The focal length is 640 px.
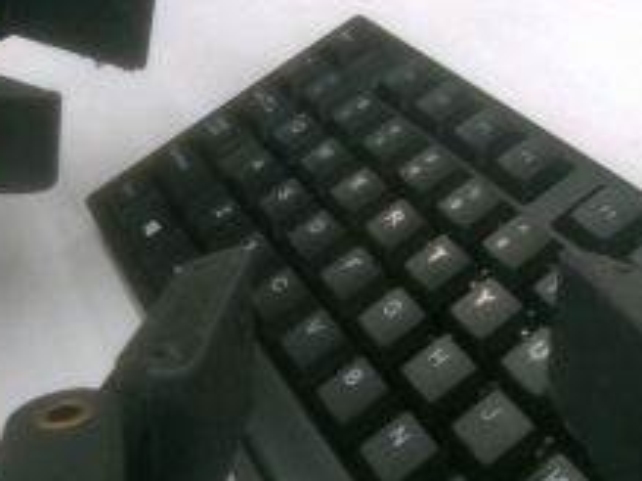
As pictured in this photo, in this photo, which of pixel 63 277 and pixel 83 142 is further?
pixel 83 142

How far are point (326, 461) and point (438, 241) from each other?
0.210 ft

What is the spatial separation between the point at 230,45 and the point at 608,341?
255 millimetres

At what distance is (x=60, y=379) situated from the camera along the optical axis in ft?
0.679

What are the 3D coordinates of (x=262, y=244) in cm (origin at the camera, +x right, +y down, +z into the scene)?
(-1.7, 0.1, 19.2)

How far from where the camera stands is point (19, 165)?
0.133 m

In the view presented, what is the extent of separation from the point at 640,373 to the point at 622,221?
9.4cm

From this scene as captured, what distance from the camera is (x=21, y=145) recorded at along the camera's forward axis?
5.00 inches

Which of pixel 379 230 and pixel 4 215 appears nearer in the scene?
pixel 379 230

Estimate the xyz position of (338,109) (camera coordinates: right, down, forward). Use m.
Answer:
(0.006, -0.044, 0.216)

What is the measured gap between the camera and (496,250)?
0.163 meters

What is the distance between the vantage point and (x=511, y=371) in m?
0.143

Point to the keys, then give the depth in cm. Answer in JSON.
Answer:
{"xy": [394, 218], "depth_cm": 18.1}

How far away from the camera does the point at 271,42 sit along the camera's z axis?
29.4cm

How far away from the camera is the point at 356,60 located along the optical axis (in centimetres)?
23.7

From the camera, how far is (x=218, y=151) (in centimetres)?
22.3

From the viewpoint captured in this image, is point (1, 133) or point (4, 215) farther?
point (4, 215)

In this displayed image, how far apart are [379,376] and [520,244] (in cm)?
5.0
